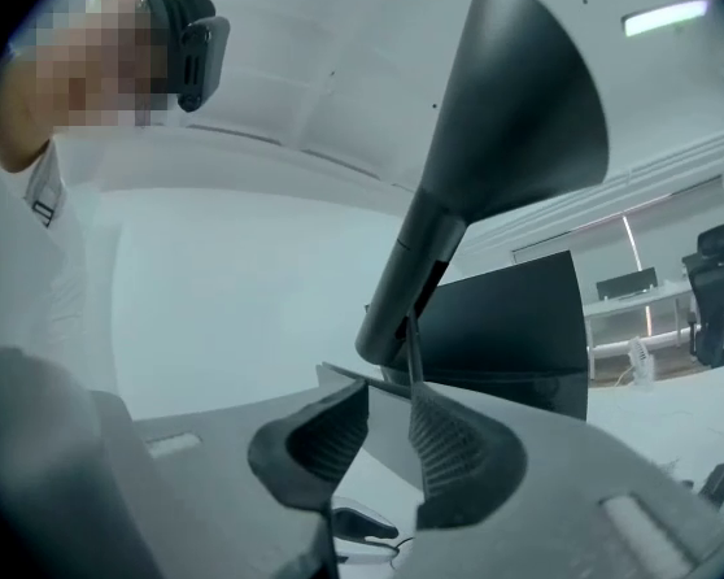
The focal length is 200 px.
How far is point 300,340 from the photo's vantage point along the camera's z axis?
1589mm

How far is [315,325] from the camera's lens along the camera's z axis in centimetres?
169.5

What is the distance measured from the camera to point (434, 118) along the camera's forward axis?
200.2 centimetres

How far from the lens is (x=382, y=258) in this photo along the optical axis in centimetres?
233.0

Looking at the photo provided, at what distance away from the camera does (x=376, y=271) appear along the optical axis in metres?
2.220

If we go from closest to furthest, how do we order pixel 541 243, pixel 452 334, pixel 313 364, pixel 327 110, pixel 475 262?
pixel 452 334
pixel 313 364
pixel 327 110
pixel 541 243
pixel 475 262

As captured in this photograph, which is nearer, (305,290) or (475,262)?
(305,290)

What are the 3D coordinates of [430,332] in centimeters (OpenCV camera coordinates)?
(18.6, 12.1, 51.0)

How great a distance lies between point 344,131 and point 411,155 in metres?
1.087

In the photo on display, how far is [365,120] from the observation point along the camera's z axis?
6.789ft

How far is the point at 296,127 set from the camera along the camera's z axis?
6.453 feet

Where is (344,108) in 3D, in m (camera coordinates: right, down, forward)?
(-0.269, -2.204, 1.896)

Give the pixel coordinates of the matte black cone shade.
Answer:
(524, 116)

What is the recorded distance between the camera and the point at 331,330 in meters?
1.748

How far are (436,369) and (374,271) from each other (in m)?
1.752

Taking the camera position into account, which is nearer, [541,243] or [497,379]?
[497,379]

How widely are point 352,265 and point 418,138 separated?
2.119m

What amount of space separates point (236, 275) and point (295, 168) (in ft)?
5.146
